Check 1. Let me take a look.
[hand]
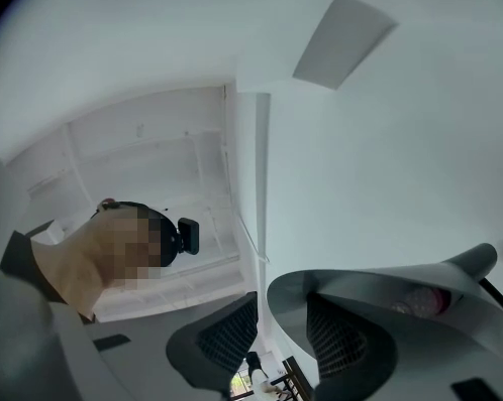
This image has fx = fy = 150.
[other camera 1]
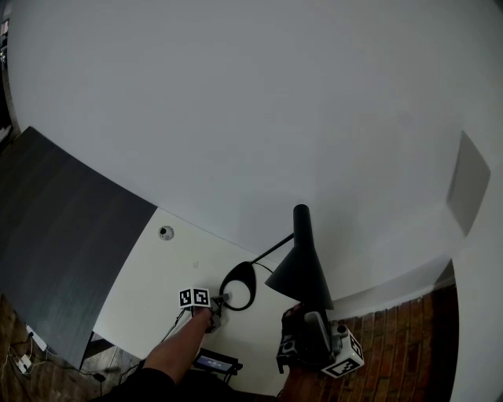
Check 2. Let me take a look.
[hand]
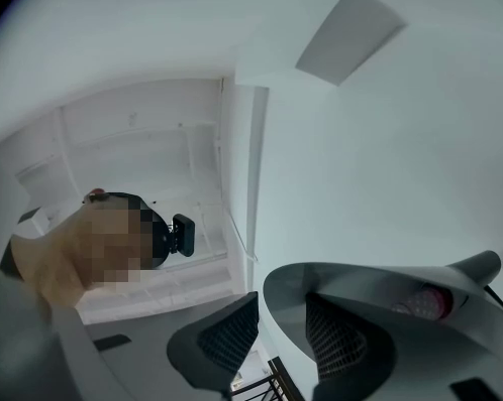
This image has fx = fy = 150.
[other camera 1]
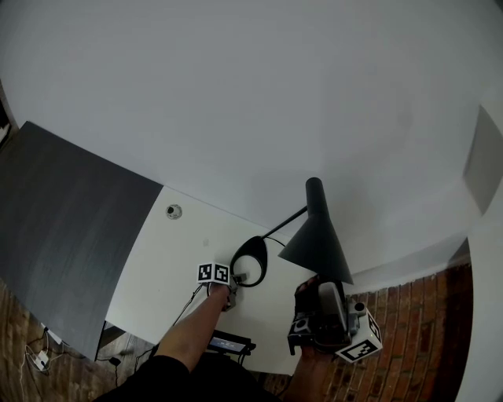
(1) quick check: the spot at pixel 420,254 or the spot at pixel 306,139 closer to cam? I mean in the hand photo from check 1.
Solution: The spot at pixel 420,254.
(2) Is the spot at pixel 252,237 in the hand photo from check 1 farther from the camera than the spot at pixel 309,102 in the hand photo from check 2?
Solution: Yes.
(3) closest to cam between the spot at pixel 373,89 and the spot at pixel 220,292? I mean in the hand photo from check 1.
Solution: The spot at pixel 373,89.
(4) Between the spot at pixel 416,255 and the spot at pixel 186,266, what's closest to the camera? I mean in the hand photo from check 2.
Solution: The spot at pixel 416,255.
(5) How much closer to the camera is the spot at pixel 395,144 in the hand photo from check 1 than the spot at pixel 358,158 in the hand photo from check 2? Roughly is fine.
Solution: 8 centimeters.
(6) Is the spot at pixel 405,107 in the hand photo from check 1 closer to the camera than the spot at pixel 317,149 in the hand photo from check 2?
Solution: Yes.
